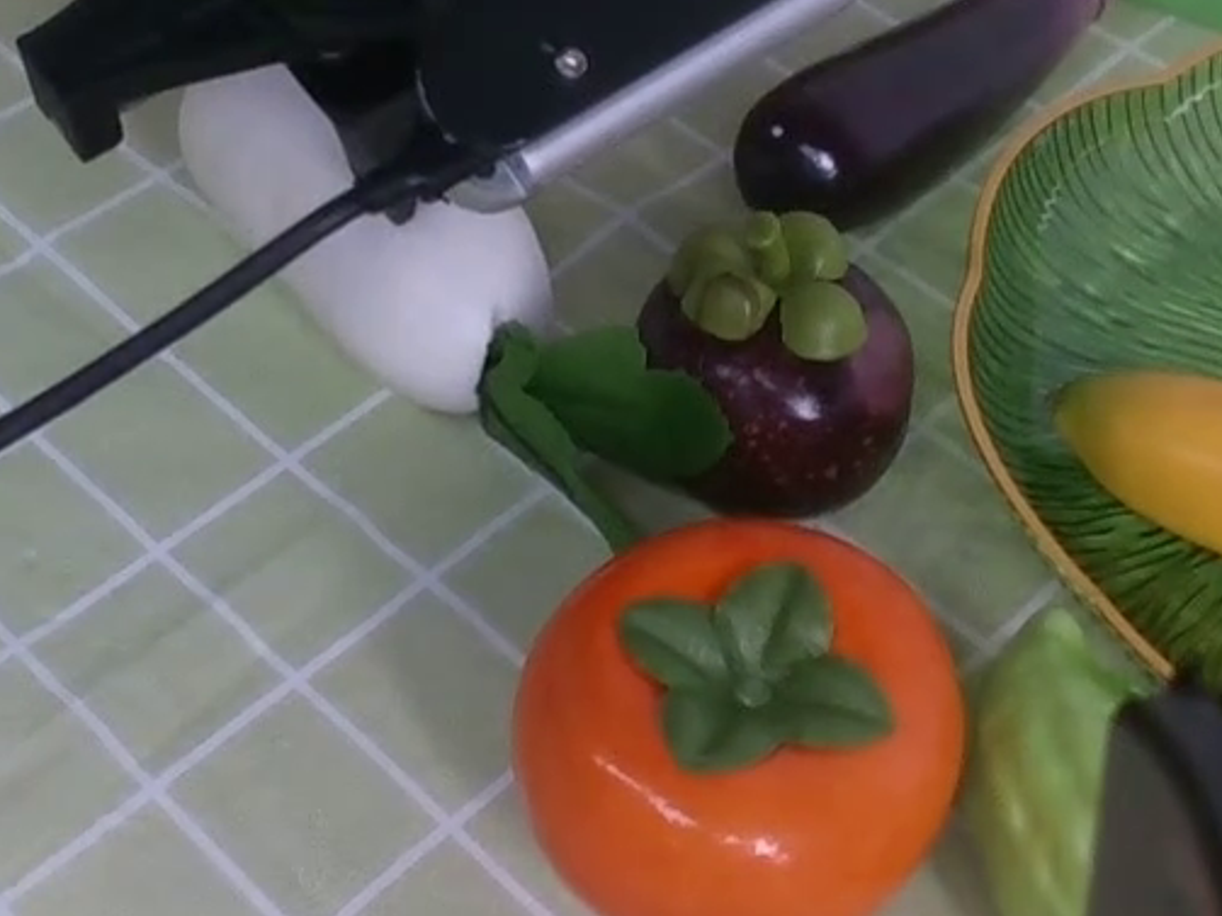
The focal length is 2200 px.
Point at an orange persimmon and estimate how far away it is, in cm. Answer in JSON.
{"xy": [744, 700], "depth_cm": 40.2}
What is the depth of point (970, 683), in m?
0.473
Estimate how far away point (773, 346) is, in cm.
46.5
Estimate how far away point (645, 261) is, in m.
0.563
